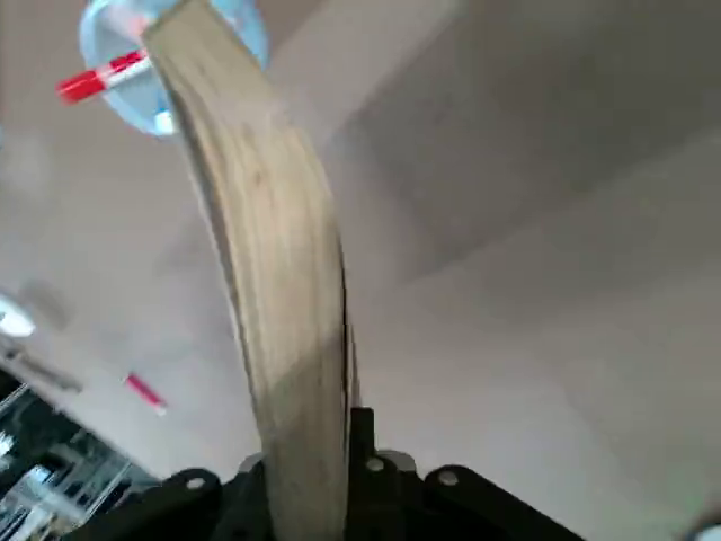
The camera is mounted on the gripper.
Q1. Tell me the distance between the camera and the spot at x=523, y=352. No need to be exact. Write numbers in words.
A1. four hundred fifty-three millimetres

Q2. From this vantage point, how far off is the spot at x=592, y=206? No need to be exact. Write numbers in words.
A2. three hundred twenty-nine millimetres

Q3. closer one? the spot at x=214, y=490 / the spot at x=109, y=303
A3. the spot at x=214, y=490

